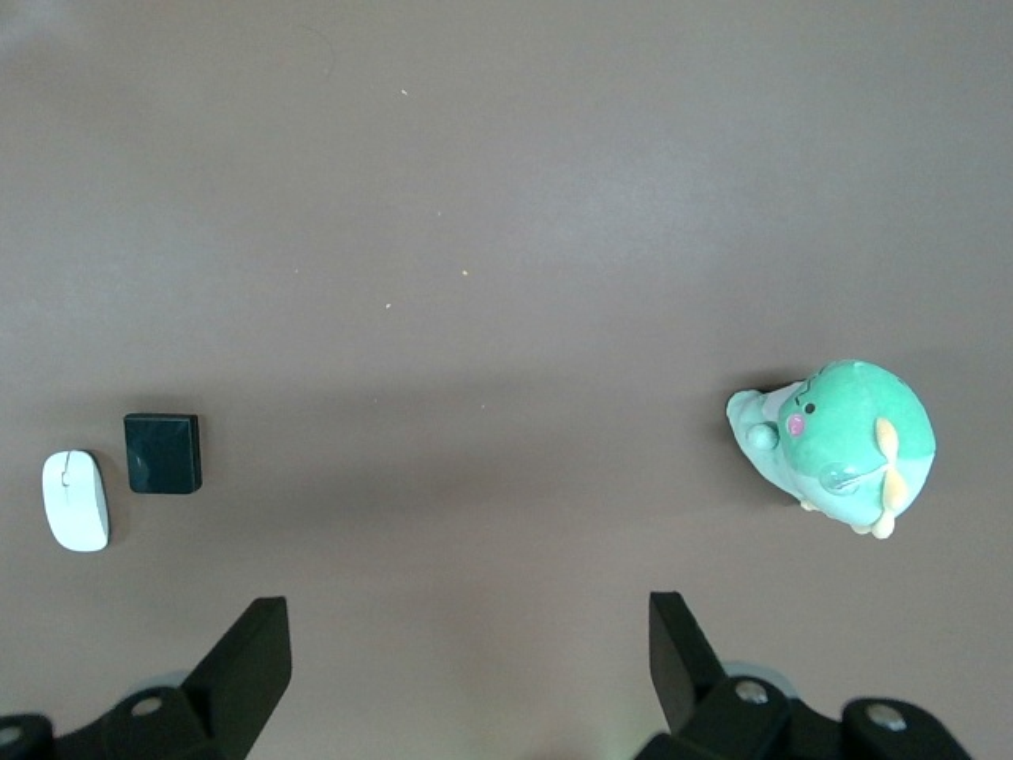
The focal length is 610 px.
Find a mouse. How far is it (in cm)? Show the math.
Position in the image: (72, 478)
Opposite edges: (66, 452), (83, 551)
Apparent size = sqrt((83 - 66)^2 + (551 - 452)^2) = 100 px
Actual size ≈ 11.0 cm
Depth = focal length * actual size / apparent size = 610 * 11.0 / 100 = 67.1 cm
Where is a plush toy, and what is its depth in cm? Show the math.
Position in the image: (842, 439)
Opposite edges: (774, 391), (920, 488)
Apparent size = sqrt((920 - 774)^2 + (488 - 391)^2) = 175 px
Actual size ≈ 13.5 cm
Depth = focal length * actual size / apparent size = 610 * 13.5 / 175 = 47.1 cm
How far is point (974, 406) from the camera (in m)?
0.58
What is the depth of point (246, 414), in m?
0.63
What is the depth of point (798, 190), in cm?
55.8
